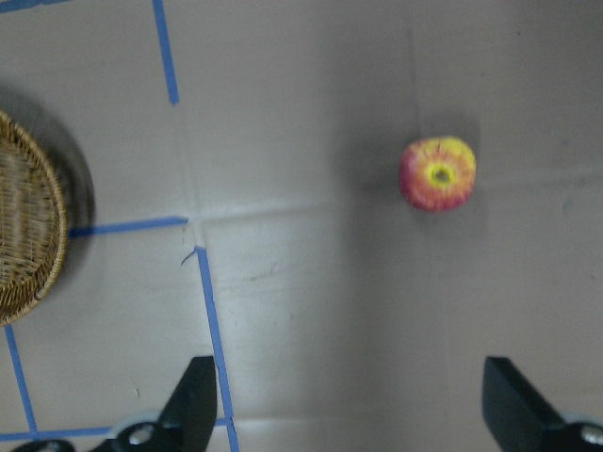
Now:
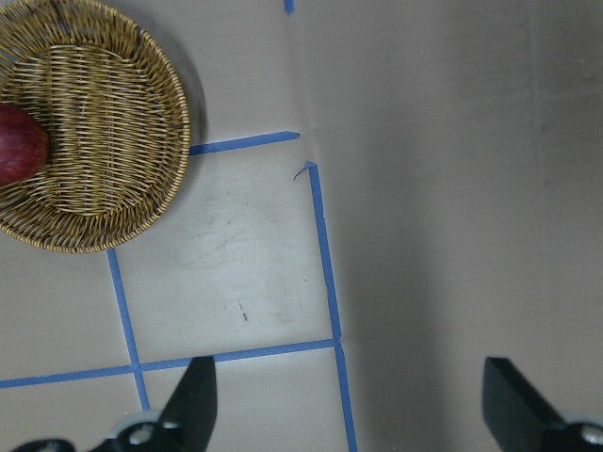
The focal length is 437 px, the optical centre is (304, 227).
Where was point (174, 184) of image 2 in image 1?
[54, 272]
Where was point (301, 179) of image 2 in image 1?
[190, 262]
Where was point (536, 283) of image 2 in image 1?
[428, 375]
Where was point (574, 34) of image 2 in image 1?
[468, 127]
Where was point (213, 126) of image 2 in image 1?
[101, 209]
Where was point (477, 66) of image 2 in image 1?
[366, 157]
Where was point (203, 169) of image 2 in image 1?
[93, 250]
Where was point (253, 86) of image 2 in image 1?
[140, 170]
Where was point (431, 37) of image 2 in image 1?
[318, 127]
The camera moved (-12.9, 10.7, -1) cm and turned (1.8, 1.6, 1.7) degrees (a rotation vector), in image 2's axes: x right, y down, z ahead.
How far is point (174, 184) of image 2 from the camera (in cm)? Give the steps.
In image 1: (54, 272)
Lens distortion: small
With the camera's turn undone = (54, 272) rotated by (-1.8, -1.6, -1.7) degrees = (38, 295)
Disparity in x = 38 - 174 = -136 px
Pixels from centre = 38 - 304 = -266 px
Depth = (focal length × move right - pixels from centre × move ahead) / disparity = (437 × (-12.9) - (-266) × (-1)) / (-136) = (-5637.3 - 266) / (-136) = -5903.3 / (-136) = 43.4 cm
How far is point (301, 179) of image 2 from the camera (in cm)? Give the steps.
In image 1: (190, 262)
Lens distortion: small
With the camera's turn undone = (190, 262) rotated by (-1.8, -1.6, -1.7) degrees = (178, 280)
Disparity in x = 178 - 301 = -123 px
Pixels from centre = 178 - 304 = -126 px
Depth = (focal length × move right - pixels from centre × move ahead) / disparity = (437 × (-12.9) - (-126) × (-1)) / (-123) = (-5637.3 - 126) / (-123) = -5763.3 / (-123) = 46.9 cm
